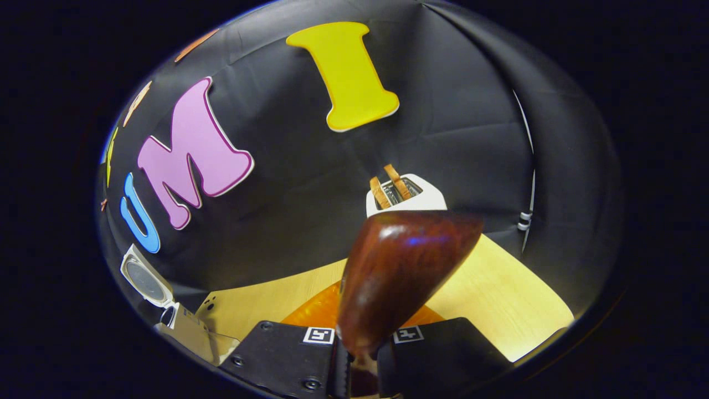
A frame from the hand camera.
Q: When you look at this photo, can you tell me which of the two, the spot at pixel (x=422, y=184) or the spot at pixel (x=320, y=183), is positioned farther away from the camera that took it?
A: spot at pixel (x=320, y=183)
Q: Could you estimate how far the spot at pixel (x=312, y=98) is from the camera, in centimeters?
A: 26.6
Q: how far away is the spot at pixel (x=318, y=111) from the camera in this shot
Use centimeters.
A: 28.4
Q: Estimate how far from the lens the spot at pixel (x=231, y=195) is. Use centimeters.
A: 31.2
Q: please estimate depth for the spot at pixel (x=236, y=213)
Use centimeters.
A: 34.0
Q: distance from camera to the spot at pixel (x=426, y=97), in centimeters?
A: 30.2
